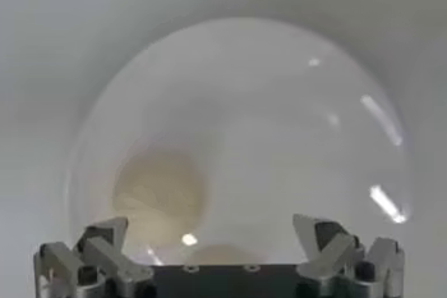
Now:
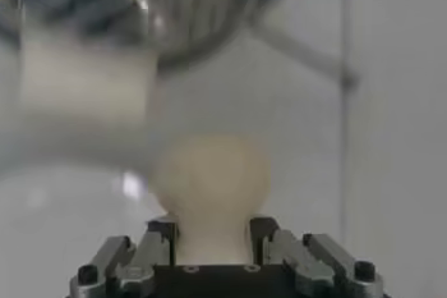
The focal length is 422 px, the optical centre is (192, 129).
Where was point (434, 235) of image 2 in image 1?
out of view
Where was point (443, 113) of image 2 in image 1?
out of view
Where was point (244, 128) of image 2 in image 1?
out of view
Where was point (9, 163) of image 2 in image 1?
[201, 18]
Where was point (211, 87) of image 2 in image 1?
out of view
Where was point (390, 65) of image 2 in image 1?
out of view
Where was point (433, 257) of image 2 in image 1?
out of view
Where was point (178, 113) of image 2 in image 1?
out of view
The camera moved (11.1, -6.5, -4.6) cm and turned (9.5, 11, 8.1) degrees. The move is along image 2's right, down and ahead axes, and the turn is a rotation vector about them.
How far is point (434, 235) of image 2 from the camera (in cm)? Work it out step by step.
Same point in image 1: out of view, so can't triangulate
Estimated depth ≈ 42.4 cm
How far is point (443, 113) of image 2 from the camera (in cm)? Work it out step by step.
Same point in image 1: out of view, so can't triangulate
Estimated depth ≈ 44.3 cm
